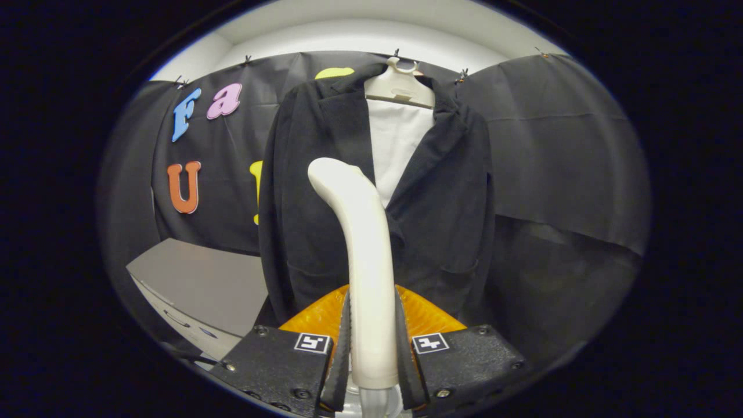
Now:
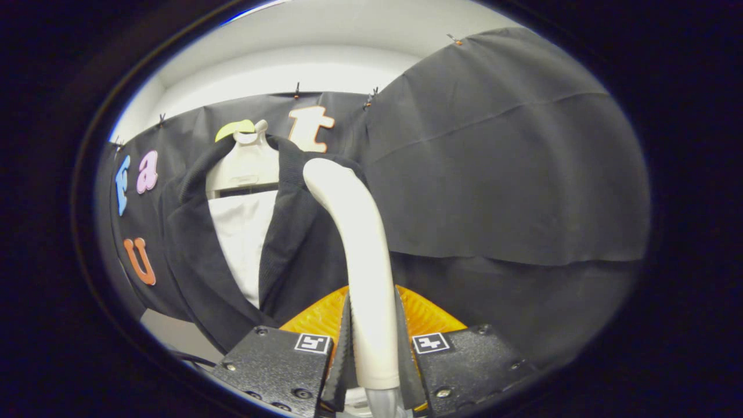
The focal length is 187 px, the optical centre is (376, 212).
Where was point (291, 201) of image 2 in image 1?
[450, 119]
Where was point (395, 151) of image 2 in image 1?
[488, 123]
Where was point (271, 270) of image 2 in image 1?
[424, 166]
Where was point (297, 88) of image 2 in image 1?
[396, 53]
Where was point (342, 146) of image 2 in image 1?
hidden
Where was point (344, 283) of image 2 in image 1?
[471, 198]
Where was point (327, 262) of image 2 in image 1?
[464, 175]
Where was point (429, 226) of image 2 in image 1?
[511, 188]
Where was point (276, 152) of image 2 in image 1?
[426, 86]
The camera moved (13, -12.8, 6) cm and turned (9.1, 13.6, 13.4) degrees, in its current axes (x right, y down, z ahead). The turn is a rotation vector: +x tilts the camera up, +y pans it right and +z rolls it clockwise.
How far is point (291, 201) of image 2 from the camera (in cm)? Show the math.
Match in image 1: (450, 119)
Lens distortion: too large to triangulate
Depth ≈ 23.2 cm
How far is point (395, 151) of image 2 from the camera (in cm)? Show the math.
Match in image 1: (488, 123)
Lens distortion: too large to triangulate
Depth ≈ 61.7 cm
